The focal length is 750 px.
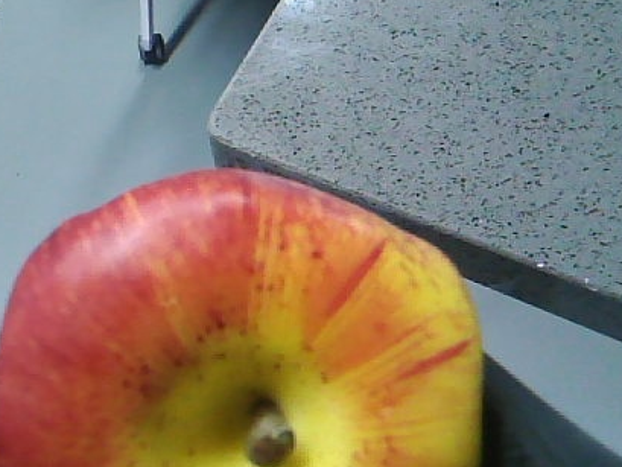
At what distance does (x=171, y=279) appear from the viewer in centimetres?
8.8

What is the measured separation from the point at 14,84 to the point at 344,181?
1226 mm

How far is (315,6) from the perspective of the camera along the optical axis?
0.386m

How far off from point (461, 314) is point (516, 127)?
10.76 inches

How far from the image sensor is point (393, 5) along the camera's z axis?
0.388 metres

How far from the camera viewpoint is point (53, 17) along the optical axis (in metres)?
1.460

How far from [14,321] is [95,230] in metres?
0.015

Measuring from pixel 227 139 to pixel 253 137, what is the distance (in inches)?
0.48

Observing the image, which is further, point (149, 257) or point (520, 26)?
point (520, 26)

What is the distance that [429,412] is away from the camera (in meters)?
0.091

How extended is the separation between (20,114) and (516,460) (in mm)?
1406

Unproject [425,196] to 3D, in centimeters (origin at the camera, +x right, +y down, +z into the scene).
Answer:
(5.0, -1.6, 33.7)

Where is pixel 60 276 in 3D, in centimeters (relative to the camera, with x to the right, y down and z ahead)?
(-3.0, 0.5, 9.0)

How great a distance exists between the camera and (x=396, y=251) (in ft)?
0.315

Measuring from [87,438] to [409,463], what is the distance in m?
0.037

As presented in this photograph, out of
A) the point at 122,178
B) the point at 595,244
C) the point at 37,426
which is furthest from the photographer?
the point at 122,178

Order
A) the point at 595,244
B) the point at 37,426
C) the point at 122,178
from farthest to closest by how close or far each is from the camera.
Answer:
the point at 122,178 → the point at 595,244 → the point at 37,426

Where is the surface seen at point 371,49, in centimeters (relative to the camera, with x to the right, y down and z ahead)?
(3.0, -9.2, 37.4)

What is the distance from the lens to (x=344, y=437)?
9.0cm

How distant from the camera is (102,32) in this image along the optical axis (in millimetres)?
1439

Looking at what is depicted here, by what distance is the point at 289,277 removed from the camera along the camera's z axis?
90mm

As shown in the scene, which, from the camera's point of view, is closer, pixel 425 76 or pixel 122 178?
pixel 425 76

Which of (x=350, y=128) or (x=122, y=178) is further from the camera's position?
(x=122, y=178)
